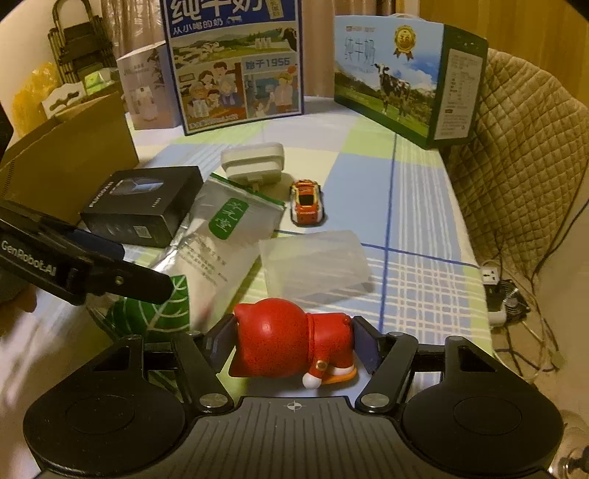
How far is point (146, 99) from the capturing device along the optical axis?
438 millimetres

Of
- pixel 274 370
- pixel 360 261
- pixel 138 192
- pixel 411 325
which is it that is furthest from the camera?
pixel 138 192

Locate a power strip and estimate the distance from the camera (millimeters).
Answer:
(489, 275), 497 millimeters

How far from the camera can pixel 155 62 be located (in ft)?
1.217

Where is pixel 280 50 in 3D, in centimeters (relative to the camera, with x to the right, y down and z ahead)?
(-2.4, -34.3, 37.1)

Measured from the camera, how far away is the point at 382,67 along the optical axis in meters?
0.363

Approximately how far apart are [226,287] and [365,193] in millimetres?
183

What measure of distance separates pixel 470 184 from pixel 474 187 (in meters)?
0.013

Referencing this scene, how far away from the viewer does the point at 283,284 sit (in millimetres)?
206

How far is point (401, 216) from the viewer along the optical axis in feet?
0.863

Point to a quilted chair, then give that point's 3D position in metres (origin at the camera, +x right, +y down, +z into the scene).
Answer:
(515,165), at (0.498, -0.202, 0.450)

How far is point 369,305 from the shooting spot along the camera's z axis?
19.5cm

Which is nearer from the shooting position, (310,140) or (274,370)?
(274,370)

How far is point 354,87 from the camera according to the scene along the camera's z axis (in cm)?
45.3

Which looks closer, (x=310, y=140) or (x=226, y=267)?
(x=226, y=267)

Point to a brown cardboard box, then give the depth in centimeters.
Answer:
[70, 154], 24.4 centimeters

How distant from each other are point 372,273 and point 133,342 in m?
0.181

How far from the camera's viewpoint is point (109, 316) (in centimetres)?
14.3

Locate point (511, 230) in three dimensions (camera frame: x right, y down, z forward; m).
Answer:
(0.555, -0.063, 0.543)

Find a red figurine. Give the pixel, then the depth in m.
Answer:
[291,347], 0.118 m

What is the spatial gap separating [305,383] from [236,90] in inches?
18.06
